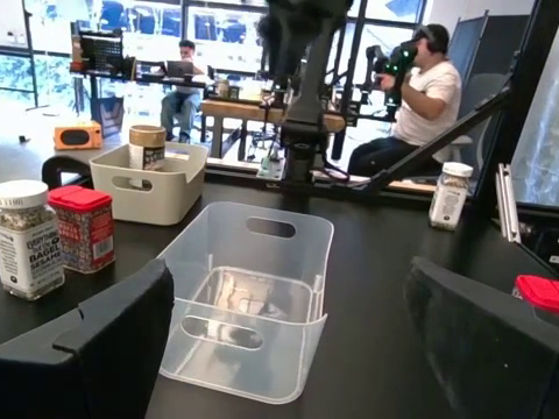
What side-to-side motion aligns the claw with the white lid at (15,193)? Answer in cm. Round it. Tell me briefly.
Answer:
23 cm left.
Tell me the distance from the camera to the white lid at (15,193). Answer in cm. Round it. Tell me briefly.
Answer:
The white lid at (15,193) sits about 35 cm away.
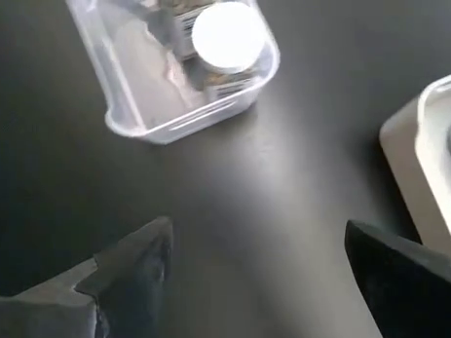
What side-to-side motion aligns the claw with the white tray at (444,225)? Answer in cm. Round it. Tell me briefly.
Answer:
16 cm right.
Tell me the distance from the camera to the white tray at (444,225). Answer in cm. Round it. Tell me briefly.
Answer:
The white tray at (444,225) sits about 25 cm away.
